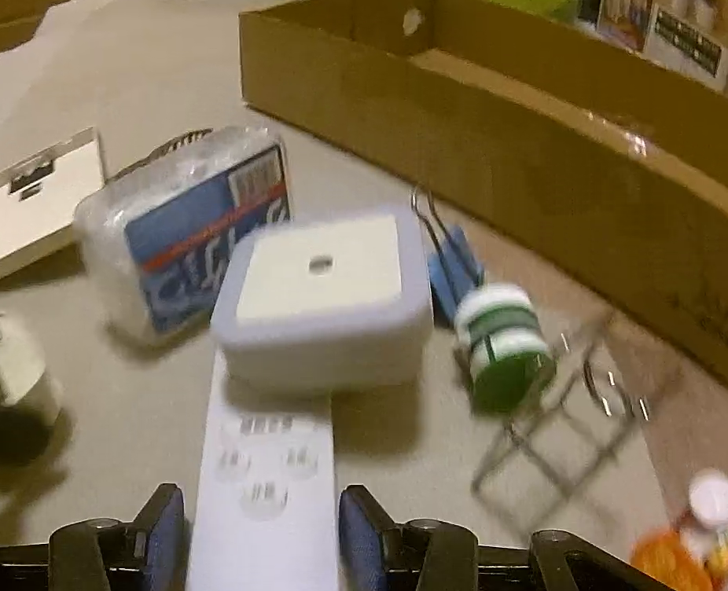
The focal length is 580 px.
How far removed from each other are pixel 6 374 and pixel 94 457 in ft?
0.144

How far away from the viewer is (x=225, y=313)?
15.0cm

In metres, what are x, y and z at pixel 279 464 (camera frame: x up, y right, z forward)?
(-0.041, -0.020, 0.140)

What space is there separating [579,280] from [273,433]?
0.574 ft

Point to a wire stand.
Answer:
(562,435)

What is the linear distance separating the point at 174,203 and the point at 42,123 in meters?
0.239

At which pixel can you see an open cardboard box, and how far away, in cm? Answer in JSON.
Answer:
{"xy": [538, 151], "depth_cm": 24.4}

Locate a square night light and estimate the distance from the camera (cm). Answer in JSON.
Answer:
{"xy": [326, 300], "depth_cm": 14.9}

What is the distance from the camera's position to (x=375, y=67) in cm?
28.2

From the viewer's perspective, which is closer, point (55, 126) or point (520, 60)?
point (55, 126)

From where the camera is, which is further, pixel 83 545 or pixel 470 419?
pixel 470 419

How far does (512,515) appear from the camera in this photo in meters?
0.173

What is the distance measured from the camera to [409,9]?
0.446 meters

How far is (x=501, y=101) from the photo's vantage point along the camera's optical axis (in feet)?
0.803

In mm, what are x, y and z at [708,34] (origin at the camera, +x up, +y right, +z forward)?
(208, 279, 373)

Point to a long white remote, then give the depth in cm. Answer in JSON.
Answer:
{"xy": [267, 522], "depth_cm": 12.6}

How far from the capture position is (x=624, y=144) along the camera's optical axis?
0.390m

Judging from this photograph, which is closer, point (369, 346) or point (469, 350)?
point (369, 346)

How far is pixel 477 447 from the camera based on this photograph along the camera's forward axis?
19.1 centimetres

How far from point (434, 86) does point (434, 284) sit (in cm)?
10.2

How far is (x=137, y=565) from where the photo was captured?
84mm
